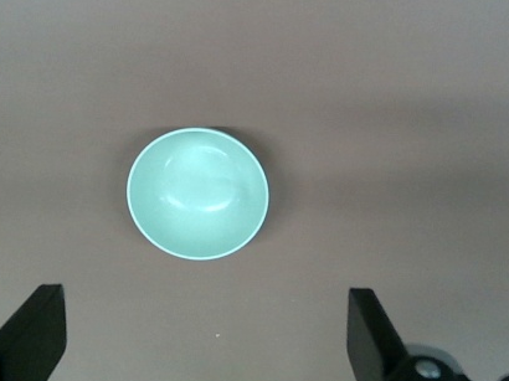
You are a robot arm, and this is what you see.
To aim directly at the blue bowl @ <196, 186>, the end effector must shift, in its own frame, down.
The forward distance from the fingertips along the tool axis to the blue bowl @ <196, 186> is 338 millimeters.
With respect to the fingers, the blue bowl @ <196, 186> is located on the left.
